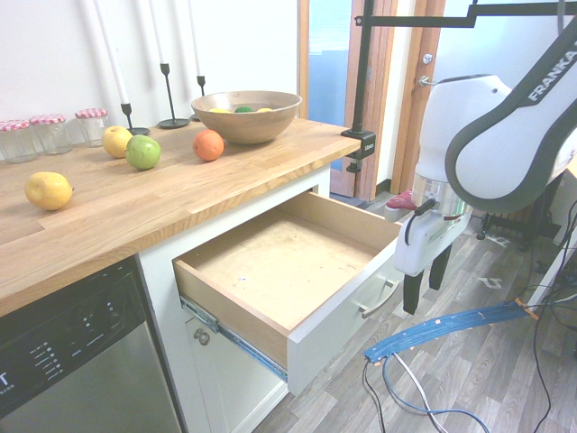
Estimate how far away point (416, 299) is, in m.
0.54
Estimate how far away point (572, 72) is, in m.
0.30
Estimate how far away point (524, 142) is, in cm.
32.4
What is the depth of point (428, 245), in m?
0.48
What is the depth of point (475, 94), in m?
0.42
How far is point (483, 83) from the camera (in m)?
0.42
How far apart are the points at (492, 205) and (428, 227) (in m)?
0.11
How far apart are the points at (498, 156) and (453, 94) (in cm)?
13.5
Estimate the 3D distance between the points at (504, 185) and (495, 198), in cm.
1.6
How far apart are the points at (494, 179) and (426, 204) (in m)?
0.14
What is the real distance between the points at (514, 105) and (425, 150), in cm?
15.4
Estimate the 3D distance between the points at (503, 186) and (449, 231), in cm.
20.9
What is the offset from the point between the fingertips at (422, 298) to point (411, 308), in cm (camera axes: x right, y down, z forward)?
-3.2, 0.7, -3.8
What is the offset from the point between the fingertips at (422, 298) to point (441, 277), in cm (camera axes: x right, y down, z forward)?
3.7, -3.3, 1.1
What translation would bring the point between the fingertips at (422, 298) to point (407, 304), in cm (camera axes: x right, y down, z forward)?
-3.8, 0.2, -3.5
